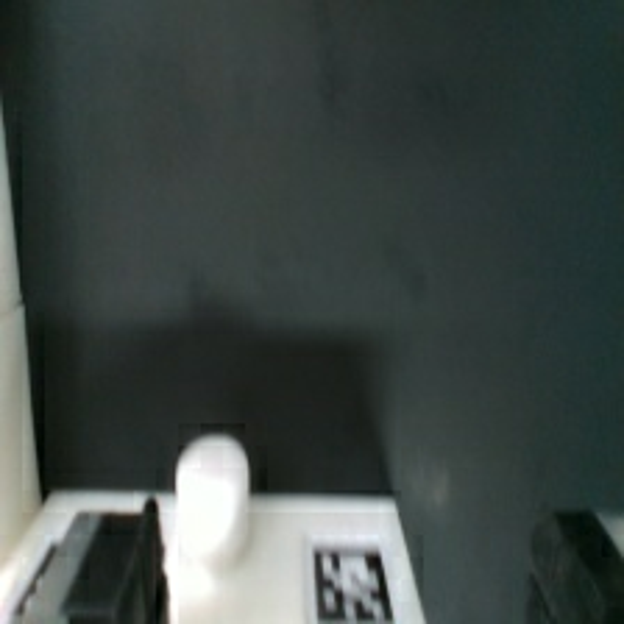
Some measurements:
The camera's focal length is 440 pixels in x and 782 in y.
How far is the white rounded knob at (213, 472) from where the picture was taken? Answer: Looks like 0.116 metres.
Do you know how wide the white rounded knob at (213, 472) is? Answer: Looks like 0.018 metres.
